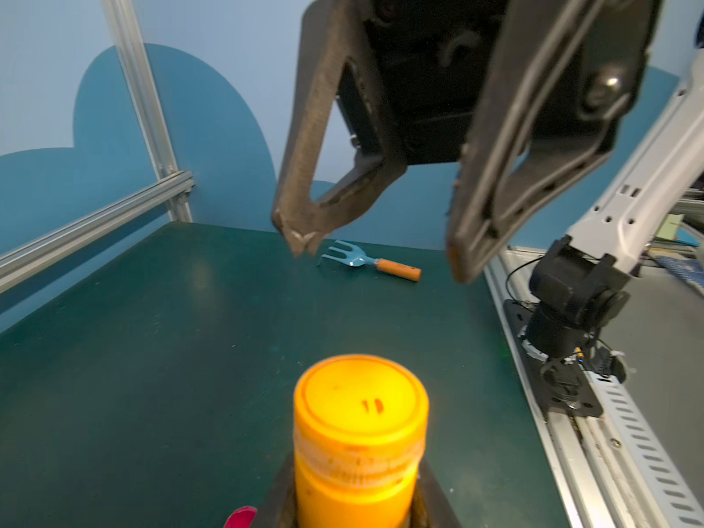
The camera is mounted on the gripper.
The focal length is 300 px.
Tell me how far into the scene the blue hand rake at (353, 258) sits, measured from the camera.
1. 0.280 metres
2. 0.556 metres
2.
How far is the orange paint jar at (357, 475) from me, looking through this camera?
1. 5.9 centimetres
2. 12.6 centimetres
1.
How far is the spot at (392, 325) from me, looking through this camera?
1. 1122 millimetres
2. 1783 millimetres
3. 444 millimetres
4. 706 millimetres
3.
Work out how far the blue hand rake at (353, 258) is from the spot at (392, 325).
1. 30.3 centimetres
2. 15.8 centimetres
2.
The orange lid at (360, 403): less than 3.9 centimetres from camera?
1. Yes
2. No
2.
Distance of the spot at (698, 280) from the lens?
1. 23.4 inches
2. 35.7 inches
1.
